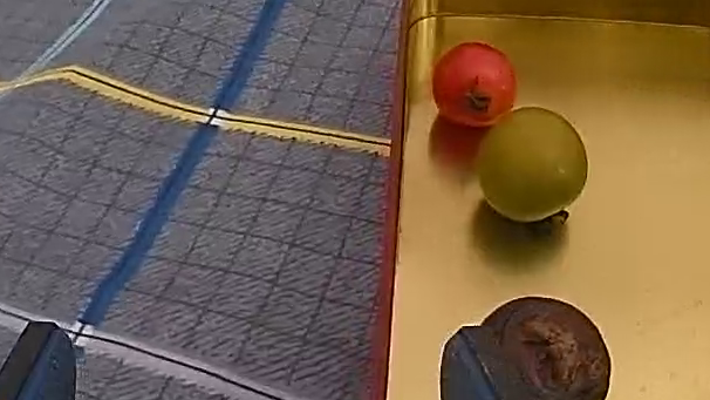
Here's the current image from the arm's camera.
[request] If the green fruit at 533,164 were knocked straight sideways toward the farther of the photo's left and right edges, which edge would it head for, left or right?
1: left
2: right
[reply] 1
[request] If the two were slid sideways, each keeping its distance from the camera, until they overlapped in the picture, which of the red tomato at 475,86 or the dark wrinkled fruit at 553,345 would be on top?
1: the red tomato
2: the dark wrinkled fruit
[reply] 2
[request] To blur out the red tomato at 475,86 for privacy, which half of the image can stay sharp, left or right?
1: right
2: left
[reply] 2
